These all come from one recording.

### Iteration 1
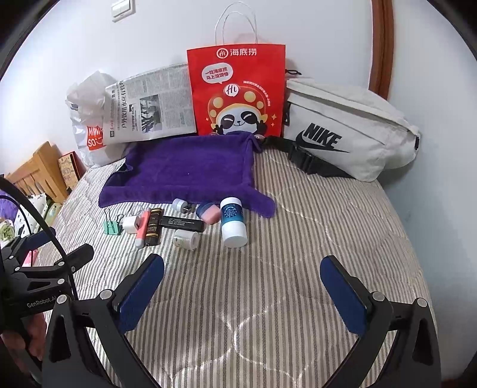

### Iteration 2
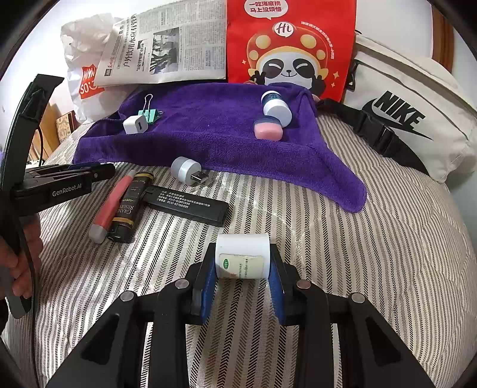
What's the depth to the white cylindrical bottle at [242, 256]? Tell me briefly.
About 97 mm from the camera.

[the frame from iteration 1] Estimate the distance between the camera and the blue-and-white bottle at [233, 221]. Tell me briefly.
Maybe 267 mm.

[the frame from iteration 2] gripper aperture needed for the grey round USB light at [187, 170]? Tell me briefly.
Probably around 23 mm.

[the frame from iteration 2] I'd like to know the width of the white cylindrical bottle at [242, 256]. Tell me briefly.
The white cylindrical bottle at [242, 256]: about 30 mm.

